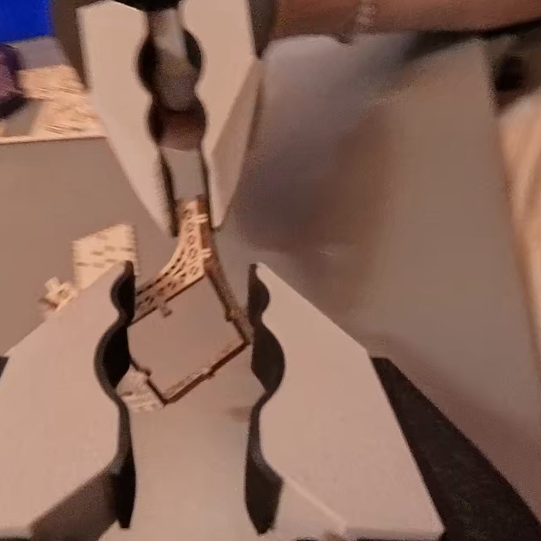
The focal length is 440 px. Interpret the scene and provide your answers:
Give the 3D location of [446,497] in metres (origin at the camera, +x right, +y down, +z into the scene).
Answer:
(0.026, 0.035, 0.070)

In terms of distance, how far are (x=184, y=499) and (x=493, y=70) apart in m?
1.299

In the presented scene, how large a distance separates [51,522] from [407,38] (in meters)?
0.376

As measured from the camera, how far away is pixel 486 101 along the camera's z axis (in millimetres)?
314

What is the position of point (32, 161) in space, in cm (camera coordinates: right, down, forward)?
(-21.9, -9.8, 38.3)

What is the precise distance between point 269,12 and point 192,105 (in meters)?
0.069

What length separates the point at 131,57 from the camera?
0.555 feet

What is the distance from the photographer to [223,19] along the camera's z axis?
17.6 centimetres

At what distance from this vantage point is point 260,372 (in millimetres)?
110

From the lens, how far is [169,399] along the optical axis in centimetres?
19.0

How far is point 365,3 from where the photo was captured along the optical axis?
0.977 feet

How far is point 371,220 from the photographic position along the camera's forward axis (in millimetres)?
291

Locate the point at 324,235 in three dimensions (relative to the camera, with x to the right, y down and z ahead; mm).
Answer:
(29, -20, 292)

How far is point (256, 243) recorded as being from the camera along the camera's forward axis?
29.9 cm

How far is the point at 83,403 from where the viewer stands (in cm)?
7.6
